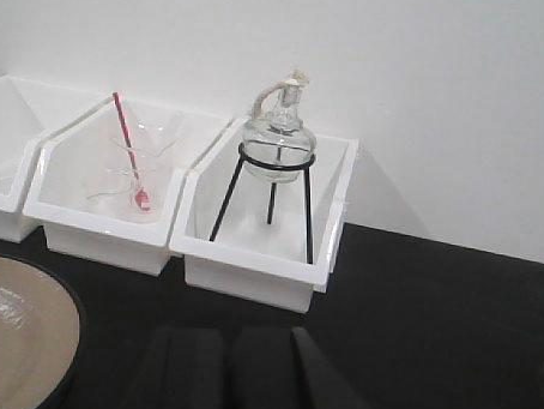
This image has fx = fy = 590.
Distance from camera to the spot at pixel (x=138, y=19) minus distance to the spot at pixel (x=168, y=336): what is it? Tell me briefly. By about 616 millimetres.
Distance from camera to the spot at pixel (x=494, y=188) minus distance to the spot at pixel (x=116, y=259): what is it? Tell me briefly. By about 112 millimetres.
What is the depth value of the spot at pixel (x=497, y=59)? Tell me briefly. Somewhere near 666 millimetres.
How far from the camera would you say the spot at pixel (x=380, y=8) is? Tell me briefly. 667 millimetres from the camera.
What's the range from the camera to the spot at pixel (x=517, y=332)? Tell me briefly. Looks like 615 millimetres.
